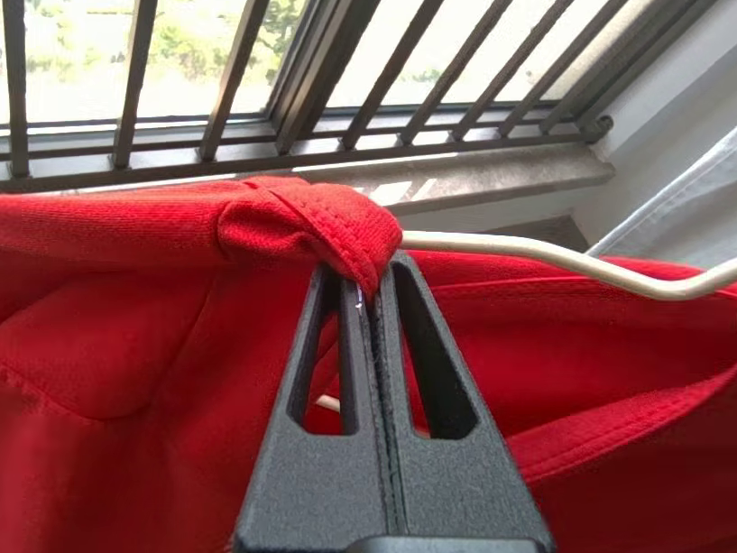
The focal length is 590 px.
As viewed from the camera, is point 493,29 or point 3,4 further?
point 493,29

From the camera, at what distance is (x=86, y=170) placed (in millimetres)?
748

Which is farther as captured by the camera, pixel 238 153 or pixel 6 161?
pixel 238 153

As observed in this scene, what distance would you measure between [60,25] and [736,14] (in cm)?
118.0

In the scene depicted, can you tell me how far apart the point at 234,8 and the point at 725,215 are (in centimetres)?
66.0

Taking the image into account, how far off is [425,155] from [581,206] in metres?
0.636

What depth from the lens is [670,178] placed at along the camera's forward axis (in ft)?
4.515

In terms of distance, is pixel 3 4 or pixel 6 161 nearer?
pixel 3 4

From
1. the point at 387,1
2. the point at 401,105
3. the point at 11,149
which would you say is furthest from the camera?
the point at 401,105

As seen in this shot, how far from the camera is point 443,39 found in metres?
0.953

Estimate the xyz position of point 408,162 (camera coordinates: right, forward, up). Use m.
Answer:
(0.073, 1.134, 0.217)

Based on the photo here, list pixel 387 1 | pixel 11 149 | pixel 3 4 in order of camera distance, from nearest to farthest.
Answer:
1. pixel 3 4
2. pixel 11 149
3. pixel 387 1

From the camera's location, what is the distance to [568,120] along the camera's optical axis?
4.479 ft

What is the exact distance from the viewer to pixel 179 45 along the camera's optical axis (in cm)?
73.0

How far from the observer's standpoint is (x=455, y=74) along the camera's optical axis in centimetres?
96.3

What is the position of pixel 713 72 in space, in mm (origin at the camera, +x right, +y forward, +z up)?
(682, 1239, 406)

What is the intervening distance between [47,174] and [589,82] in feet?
3.489

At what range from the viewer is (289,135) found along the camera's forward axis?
90.1 centimetres

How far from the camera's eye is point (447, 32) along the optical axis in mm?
944

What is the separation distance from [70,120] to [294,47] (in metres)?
0.336

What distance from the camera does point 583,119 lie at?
54.46 inches

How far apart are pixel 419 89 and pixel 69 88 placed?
0.574 m

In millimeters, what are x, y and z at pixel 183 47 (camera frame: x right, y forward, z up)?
(-237, 736, 295)
